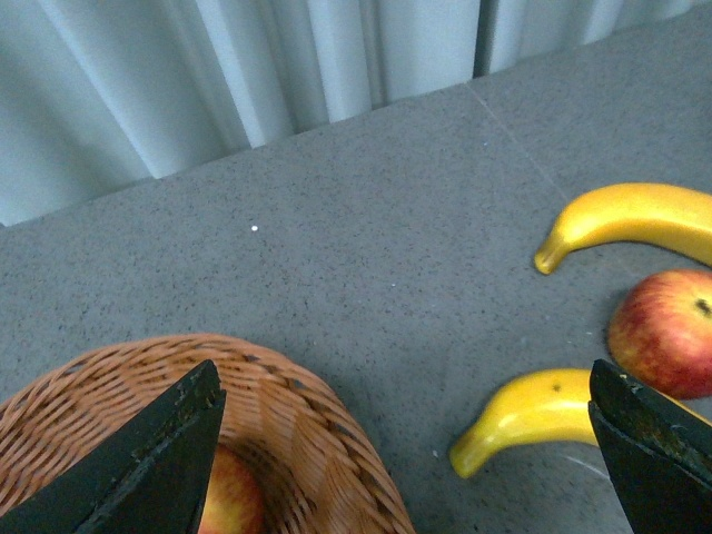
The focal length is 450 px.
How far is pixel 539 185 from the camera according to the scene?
1.193ft

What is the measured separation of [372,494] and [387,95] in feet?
1.30

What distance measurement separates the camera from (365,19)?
396 mm

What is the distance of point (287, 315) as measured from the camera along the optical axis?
0.32 m

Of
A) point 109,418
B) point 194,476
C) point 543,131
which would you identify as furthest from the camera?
point 543,131

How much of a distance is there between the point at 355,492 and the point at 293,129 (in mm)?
360

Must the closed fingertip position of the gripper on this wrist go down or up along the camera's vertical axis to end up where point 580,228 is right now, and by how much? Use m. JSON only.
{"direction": "up", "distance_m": 0.053}

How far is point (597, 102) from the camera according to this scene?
0.41 m

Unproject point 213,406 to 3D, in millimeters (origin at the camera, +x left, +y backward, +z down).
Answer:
(31, -97, 29)

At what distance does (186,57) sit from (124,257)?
17.8 cm

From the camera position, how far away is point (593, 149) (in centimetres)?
37.9

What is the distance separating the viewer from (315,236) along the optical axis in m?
0.36

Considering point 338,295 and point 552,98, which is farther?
point 552,98

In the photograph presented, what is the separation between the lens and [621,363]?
0.26 m

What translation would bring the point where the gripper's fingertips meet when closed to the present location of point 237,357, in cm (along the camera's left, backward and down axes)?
(7.0, -12.6, 2.2)

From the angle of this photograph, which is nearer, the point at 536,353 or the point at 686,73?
the point at 536,353

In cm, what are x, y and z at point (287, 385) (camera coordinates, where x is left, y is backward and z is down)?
(3.4, -22.0, 5.5)

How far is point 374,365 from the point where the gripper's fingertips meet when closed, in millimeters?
192

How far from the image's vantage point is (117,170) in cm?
43.6

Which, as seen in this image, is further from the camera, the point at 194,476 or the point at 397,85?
the point at 397,85

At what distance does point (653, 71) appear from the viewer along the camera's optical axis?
0.43 m

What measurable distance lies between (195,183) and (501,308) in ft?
0.96

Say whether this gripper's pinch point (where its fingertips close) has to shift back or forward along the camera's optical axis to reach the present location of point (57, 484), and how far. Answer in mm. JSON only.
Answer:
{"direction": "back", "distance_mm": 37}

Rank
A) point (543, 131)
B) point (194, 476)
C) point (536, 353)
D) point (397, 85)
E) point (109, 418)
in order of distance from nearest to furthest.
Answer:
point (194, 476) < point (109, 418) < point (536, 353) < point (543, 131) < point (397, 85)

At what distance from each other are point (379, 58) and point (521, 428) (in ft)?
1.20

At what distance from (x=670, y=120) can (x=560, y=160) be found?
111 millimetres

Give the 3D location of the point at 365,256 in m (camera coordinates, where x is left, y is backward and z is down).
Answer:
(-0.007, -0.341, -0.013)
